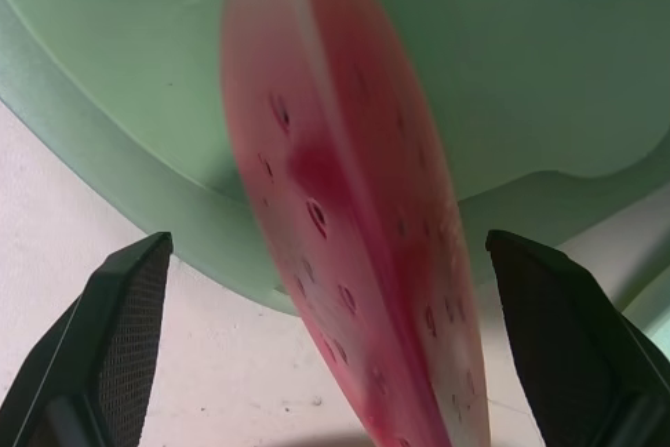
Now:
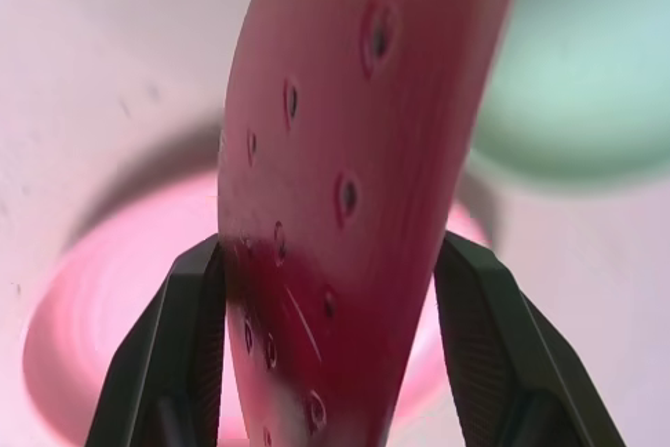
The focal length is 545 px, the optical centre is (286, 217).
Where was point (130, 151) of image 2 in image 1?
[267, 432]
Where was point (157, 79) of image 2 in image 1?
[321, 385]
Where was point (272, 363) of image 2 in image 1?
on the gripper
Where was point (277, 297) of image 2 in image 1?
on the gripper
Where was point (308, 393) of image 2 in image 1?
on the gripper
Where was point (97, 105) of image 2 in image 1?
[258, 391]
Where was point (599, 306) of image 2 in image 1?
out of view
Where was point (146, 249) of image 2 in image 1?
out of view
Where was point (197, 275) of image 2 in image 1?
on the gripper
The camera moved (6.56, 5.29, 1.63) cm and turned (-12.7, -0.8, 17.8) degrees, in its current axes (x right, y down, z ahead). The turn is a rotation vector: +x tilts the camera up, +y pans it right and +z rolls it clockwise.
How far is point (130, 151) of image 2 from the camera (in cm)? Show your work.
Same point in image 1: (267, 432)
Lens distortion: small
Without the rotation = (267, 432) rotated by (12.7, 0.8, -17.8) degrees = (320, 298)
Disparity in x = 320 - 130 = 190 px
Pixels from centre = 320 - 286 = 34 px
Depth = (focal length * move right - pixels from centre * move ahead) / disparity = (545 * 6.56 - 34 * 1.63) / 190 = (3575.2 - 55.42) / 190 = 3519.78 / 190 = 18.5 cm
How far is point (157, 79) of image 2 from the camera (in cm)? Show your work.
Same point in image 1: (321, 385)
Lens distortion: small
Without the rotation = (321, 385) rotated by (12.7, 0.8, -17.8) degrees = (357, 242)
Disparity in x = 357 - 157 = 200 px
Pixels from centre = 357 - 286 = 71 px
Depth = (focal length * move right - pixels from centre * move ahead) / disparity = (545 * 6.56 - 71 * 1.63) / 200 = (3575.2 - 115.73) / 200 = 3459.47 / 200 = 17.3 cm
